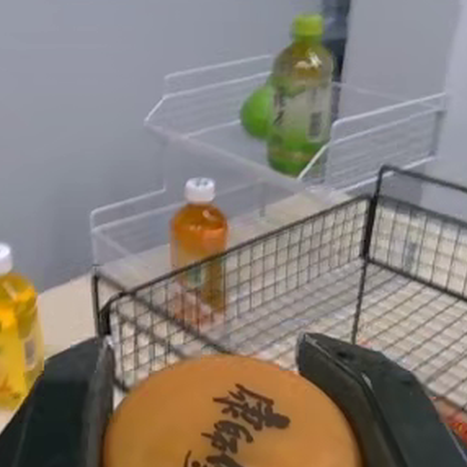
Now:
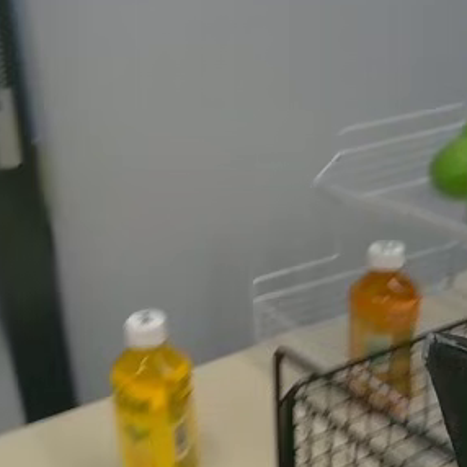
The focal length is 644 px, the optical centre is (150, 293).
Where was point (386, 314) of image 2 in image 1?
[201, 240]
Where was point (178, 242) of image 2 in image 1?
[21, 178]
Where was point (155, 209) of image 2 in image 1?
out of view
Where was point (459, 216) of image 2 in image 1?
[260, 155]
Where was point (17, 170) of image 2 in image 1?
out of view
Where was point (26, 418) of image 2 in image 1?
out of view
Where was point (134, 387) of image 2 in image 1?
out of view
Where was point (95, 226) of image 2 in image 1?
out of view
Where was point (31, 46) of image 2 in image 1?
out of view
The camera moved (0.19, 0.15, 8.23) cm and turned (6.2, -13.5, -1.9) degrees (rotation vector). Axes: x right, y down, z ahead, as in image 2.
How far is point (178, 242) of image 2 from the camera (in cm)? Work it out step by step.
In image 1: (21, 178)
Lens distortion: small
With the camera's turn undone = (21, 178) rotated by (-6.2, 13.5, 1.9) degrees = (178, 249)
Shift in y = 249 - 242 = 7 px, too small to triangulate
Estimated depth ≈ 81.2 cm
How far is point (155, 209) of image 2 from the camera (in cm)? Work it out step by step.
In image 1: out of view, so can't triangulate
Estimated depth ≈ 78.3 cm
